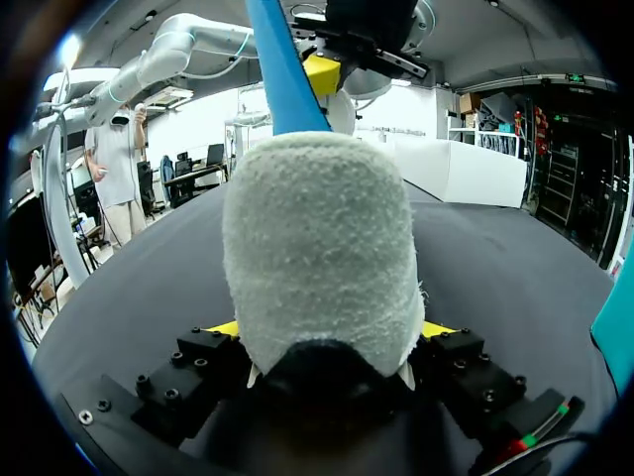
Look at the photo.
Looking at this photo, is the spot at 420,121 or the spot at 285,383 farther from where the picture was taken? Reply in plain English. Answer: That would be the spot at 420,121.
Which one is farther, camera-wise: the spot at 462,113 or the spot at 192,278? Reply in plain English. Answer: The spot at 462,113.
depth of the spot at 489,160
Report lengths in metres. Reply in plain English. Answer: 0.36 m.
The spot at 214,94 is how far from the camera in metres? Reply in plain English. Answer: It's about 3.44 m away.
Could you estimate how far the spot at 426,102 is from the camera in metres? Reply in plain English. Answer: About 3.57 m from the camera.
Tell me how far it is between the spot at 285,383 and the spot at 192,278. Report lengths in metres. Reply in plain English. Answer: Just about 0.19 m.
